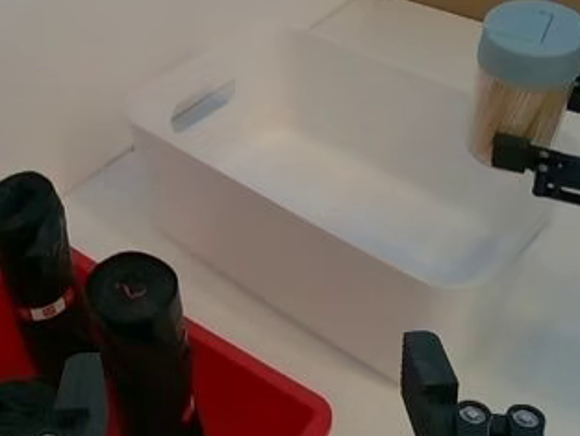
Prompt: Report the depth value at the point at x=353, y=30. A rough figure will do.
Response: Seen from the camera, the point at x=353, y=30 lies at a depth of 89 cm.

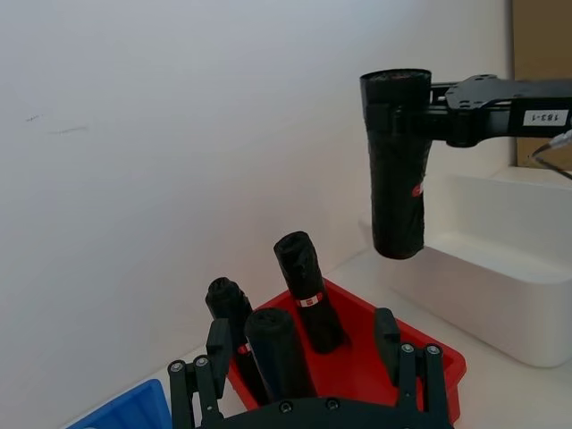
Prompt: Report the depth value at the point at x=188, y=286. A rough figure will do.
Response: Seen from the camera, the point at x=188, y=286 lies at a depth of 52 cm.

